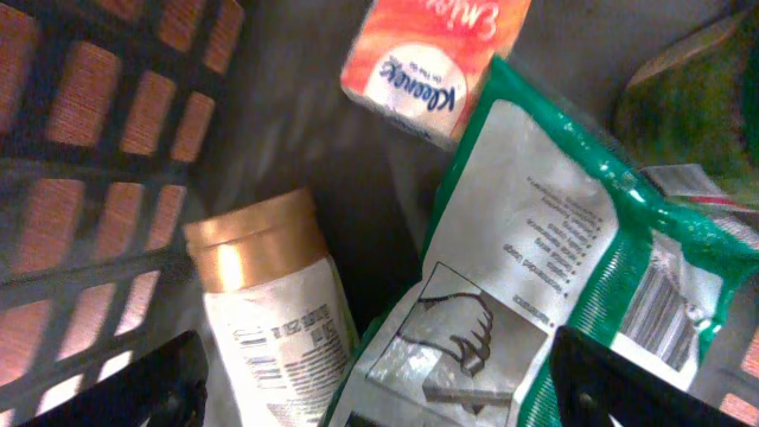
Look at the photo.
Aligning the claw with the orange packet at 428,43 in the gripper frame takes 1.8 centimeters right and 6.7 centimeters up.
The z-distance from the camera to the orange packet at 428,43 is 13.9 centimeters.
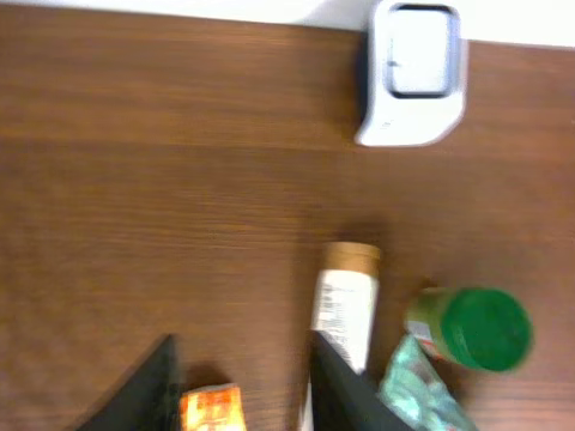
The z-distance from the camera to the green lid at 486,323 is 30.9 centimeters.
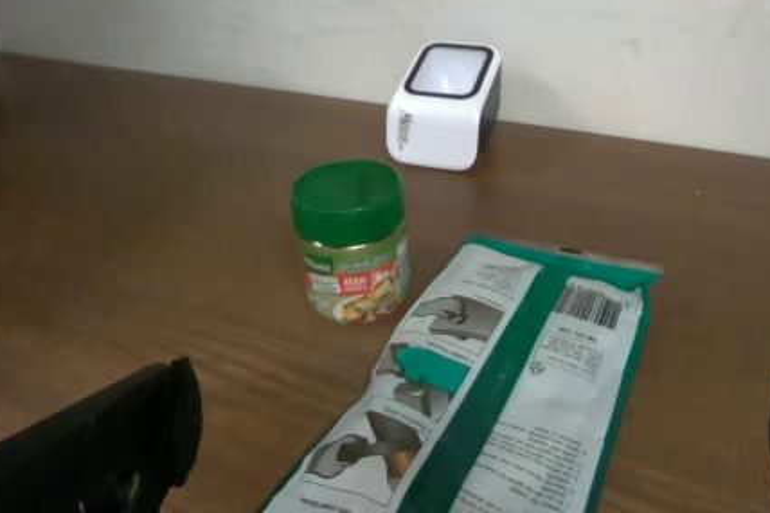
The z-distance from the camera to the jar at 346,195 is 33.9 centimeters.
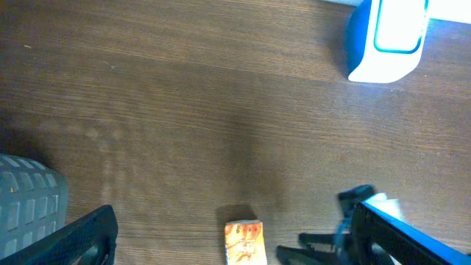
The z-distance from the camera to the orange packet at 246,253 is 32.6 centimeters.
